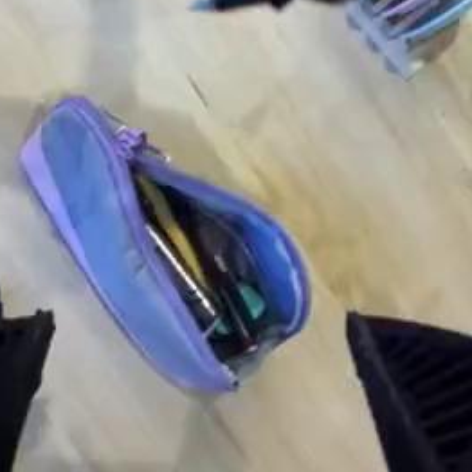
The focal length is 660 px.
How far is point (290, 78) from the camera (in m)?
0.54
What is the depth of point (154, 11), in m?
0.51
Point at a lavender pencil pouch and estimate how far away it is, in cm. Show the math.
Position in the image: (87, 155)
Endpoints: (50, 107), (267, 353)
Apparent size = sqrt((267 - 50)^2 + (353 - 107)^2) = 328 px
Physical size: about 21.4 cm
Distance from the camera = focal length * physical size / apparent size = 660 * 21.4 / 328 = 43.1 cm
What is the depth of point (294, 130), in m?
0.53
